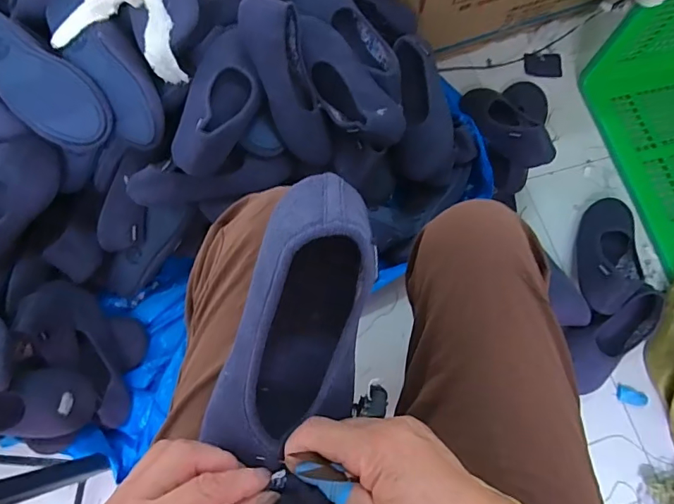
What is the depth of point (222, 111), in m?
0.637
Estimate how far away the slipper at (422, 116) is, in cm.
79.6
